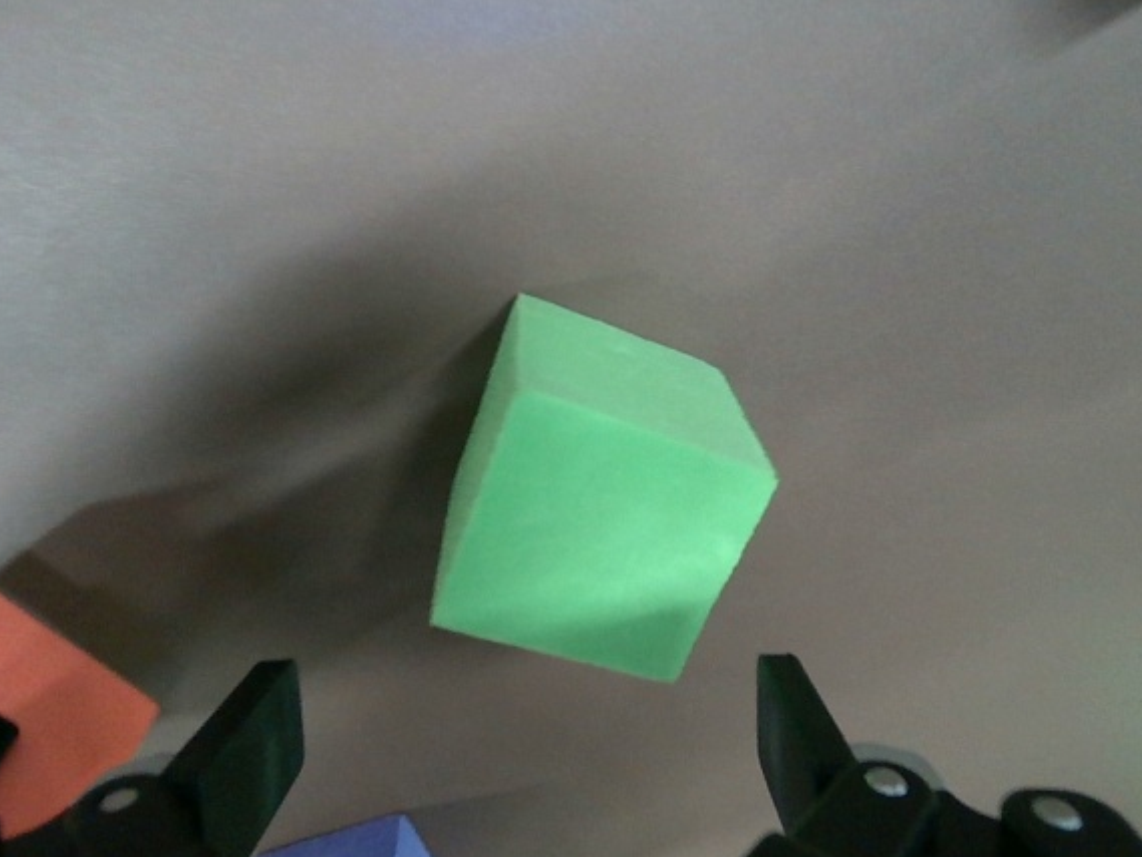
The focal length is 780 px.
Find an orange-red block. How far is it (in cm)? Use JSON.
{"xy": [85, 721], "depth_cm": 18.1}
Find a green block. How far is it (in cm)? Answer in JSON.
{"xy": [615, 482], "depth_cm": 15.5}
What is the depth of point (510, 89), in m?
0.182
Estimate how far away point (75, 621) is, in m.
0.232
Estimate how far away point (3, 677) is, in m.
0.180
